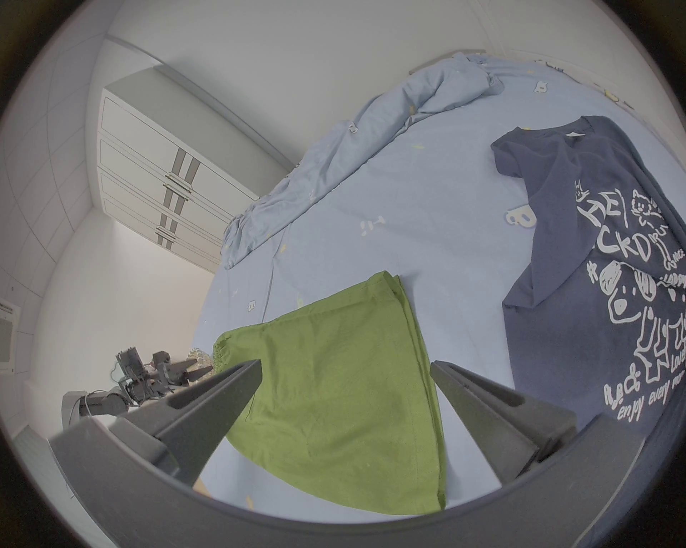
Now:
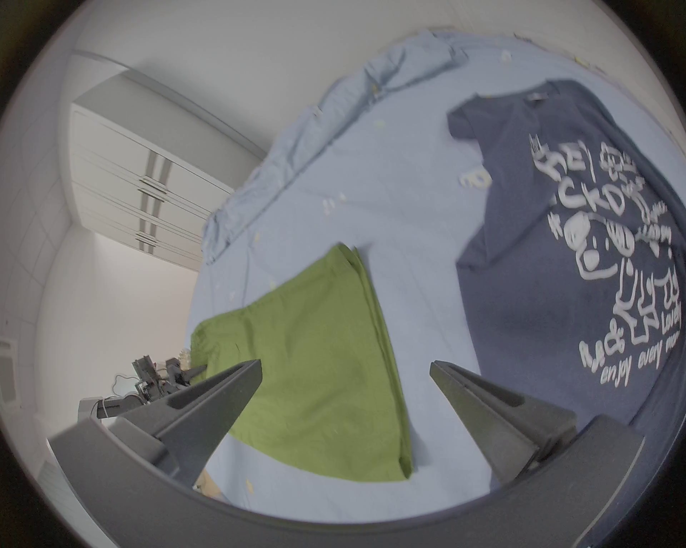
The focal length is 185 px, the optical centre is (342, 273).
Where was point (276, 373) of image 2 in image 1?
[300, 396]
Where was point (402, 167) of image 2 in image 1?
[447, 197]
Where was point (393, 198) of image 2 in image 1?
[438, 228]
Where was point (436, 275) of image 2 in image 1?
[483, 314]
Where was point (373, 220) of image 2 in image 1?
[417, 250]
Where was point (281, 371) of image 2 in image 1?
[306, 396]
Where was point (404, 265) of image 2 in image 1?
[451, 301]
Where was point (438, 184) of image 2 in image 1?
[485, 219]
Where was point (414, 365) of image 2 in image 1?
hidden
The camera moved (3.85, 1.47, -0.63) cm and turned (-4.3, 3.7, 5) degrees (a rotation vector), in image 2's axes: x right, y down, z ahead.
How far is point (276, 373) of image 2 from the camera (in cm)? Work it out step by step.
In image 1: (300, 396)
Lens distortion: too large to triangulate
Depth ≈ 24.7 cm
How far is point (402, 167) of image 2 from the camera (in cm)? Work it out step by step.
In image 1: (447, 197)
Lens distortion: too large to triangulate
Depth ≈ 24.3 cm
